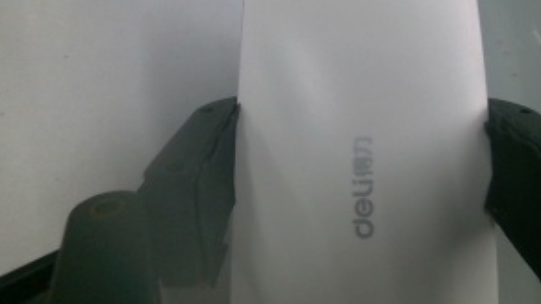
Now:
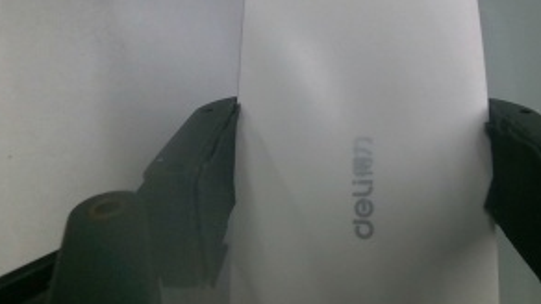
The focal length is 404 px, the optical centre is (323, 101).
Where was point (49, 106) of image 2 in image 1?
[102, 12]
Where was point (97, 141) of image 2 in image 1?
[149, 52]
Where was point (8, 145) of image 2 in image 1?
[63, 45]
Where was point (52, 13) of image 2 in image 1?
out of view
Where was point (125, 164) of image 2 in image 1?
[177, 76]
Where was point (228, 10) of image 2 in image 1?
out of view
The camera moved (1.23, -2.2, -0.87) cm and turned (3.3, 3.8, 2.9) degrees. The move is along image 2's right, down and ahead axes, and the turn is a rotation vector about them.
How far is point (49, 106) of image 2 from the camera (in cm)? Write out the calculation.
In image 1: (102, 12)
Lens distortion: small
Corrected for the turn = (102, 12) rotated by (-3.3, -3.8, -2.9) degrees = (65, 45)
Parallax in y = 45 - 106 = -61 px
Pixels from centre = 45 - 101 = -56 px
Depth = (focal length * move down - pixels from centre * move ahead) / parallax = (404 * (-2.2) - (-56) * (-0.87)) / (-61) = (-888.8 - 48.72) / (-61) = -937.52 / (-61) = 15.4 cm
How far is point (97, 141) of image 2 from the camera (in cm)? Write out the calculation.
In image 1: (149, 52)
Lens distortion: small
Corrected for the turn = (149, 52) rotated by (-3.3, -3.8, -2.9) degrees = (115, 84)
Parallax in y = 84 - 141 = -57 px
Pixels from centre = 84 - 101 = -17 px
Depth = (focal length * move down - pixels from centre * move ahead) / parallax = (404 * (-2.2) - (-17) * (-0.87)) / (-57) = (-888.8 - 14.79) / (-57) = -903.59 / (-57) = 15.9 cm
